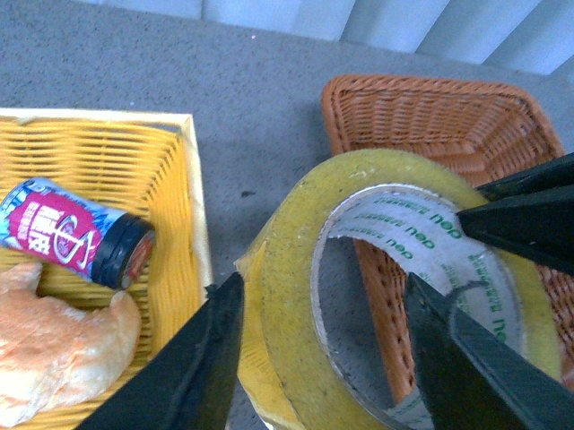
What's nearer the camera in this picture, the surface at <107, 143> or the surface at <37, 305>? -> The surface at <37, 305>
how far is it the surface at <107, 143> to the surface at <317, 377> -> Around 8.7 inches
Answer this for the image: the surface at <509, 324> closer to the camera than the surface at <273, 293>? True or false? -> False
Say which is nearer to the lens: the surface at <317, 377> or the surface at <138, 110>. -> The surface at <317, 377>
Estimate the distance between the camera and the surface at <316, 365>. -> Around 3.7 inches
